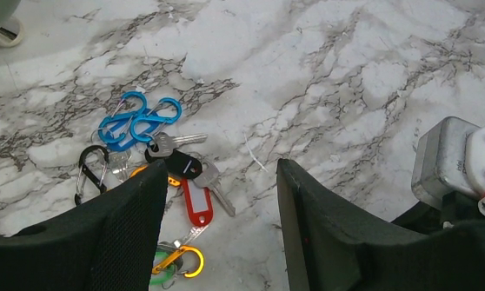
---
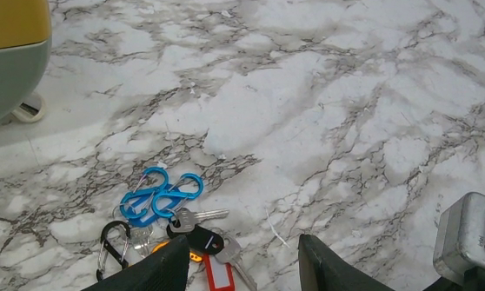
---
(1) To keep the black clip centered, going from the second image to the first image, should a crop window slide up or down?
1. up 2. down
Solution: 1
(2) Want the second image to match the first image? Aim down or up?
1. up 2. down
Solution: 2
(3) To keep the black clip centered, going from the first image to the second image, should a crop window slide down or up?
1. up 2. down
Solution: 2
